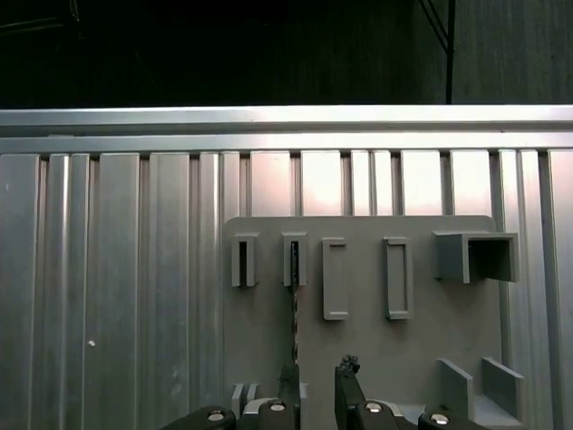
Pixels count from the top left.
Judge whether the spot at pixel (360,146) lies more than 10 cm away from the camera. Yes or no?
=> Yes.
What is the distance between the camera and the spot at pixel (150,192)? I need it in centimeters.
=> Approximately 28.0 cm.
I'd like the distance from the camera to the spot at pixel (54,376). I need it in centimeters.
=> Approximately 26.9 cm.
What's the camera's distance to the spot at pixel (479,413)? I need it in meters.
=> Approximately 0.241 m.
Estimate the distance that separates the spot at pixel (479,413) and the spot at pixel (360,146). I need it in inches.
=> Approximately 8.2 in.
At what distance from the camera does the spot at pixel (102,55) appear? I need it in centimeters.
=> Approximately 114.5 cm.
